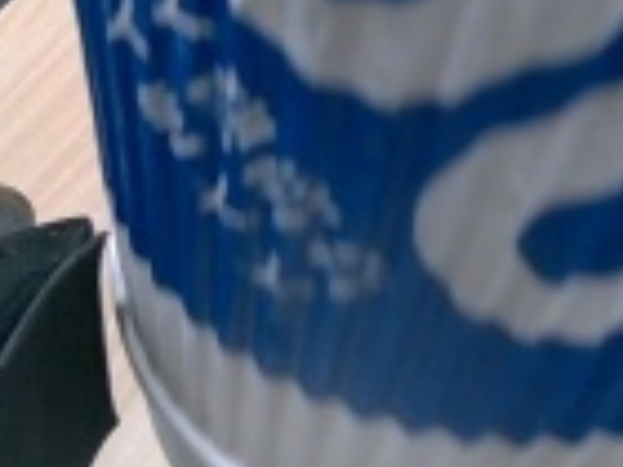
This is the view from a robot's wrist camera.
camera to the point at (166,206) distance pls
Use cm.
6.5 cm
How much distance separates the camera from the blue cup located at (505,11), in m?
0.048 m
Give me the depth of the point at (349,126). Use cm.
5.4 cm
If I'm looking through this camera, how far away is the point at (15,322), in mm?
81 mm
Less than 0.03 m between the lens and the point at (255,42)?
no
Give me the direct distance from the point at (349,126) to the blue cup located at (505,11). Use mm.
11 mm
